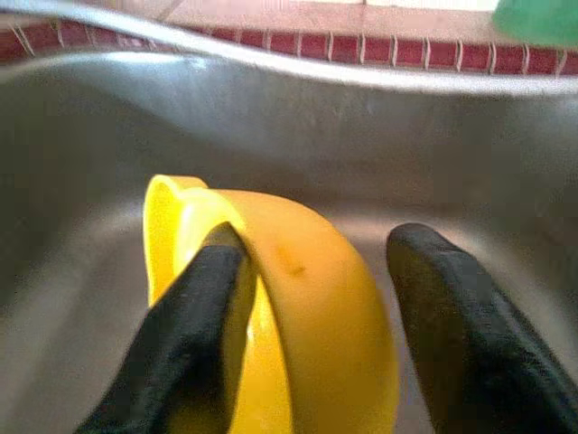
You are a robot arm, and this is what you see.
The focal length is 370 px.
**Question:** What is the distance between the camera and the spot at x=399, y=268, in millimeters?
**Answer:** 90 mm.

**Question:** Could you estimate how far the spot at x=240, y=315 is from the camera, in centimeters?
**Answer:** 7.4 cm.

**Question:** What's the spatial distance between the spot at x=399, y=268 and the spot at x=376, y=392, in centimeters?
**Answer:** 3.0 cm.

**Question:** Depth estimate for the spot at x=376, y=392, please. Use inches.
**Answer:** 3.4 in.

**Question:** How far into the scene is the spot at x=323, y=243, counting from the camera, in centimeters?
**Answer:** 10.0 cm.

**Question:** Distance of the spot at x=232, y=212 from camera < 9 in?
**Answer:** Yes.

